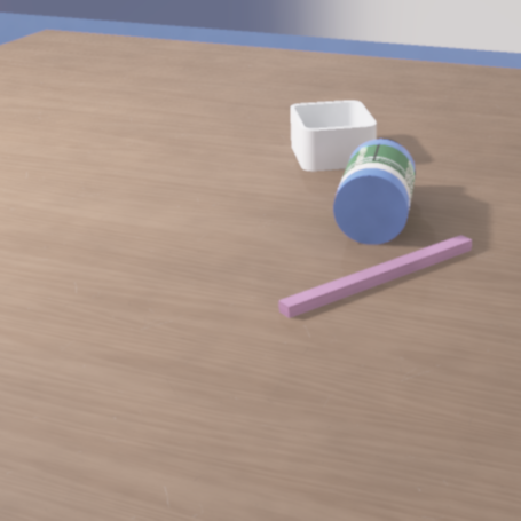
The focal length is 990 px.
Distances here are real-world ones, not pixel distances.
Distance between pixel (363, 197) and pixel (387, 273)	6.5 cm
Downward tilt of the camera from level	25°
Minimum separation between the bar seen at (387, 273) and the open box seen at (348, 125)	16.8 cm
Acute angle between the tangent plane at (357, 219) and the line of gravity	0°
